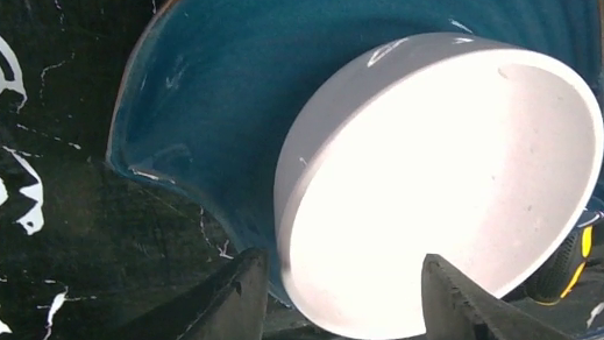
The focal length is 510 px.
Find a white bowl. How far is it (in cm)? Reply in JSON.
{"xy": [443, 149], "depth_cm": 18.5}
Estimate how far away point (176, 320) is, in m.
0.091
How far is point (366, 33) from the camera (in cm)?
16.2
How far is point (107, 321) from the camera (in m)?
0.217
